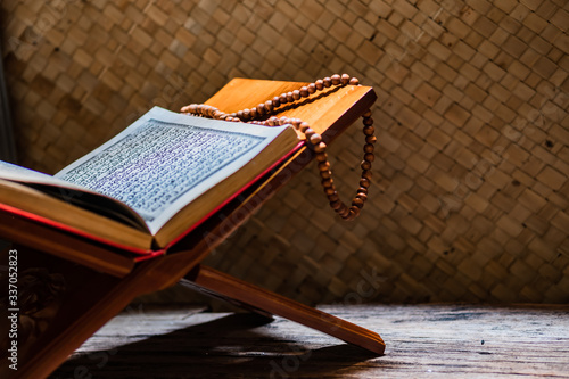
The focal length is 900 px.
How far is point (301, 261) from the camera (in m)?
0.937
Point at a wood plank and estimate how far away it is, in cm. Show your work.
Location: (282, 306)
Endpoints: (189, 272), (385, 345)
Size in the image = sqrt((385 - 189)^2 + (345 - 272)^2) = 209 px
Actual size: about 15.0 cm
Distance from the camera = focal length * actual size / size in the image = 900 * 15.0 / 209 = 64.6 cm
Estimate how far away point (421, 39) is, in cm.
85.0
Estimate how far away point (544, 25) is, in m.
0.816
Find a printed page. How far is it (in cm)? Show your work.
Location: (167, 162)
Endpoints: (56, 175), (283, 128)
Size in the image = sqrt((283 - 56)^2 + (175 - 128)^2) = 232 px
Actual size: about 17.0 cm
Distance from the camera = focal length * actual size / size in the image = 900 * 17.0 / 232 = 65.9 cm
